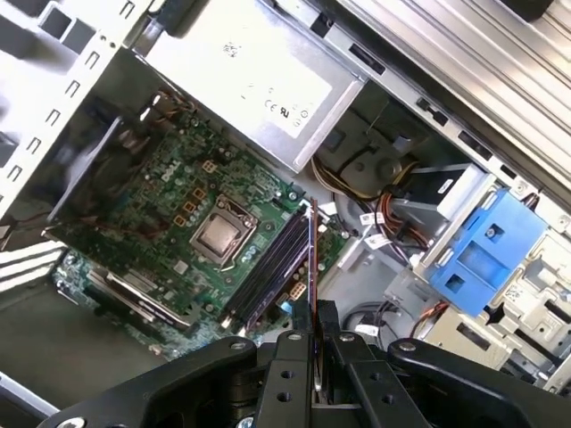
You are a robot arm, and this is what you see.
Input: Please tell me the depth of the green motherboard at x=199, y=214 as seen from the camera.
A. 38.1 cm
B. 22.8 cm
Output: A
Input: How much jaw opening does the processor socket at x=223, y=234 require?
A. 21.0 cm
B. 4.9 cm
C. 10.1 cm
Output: B
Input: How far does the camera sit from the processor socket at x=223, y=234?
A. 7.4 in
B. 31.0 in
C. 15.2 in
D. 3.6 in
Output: C
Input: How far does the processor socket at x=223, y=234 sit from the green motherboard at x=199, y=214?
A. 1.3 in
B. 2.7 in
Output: A
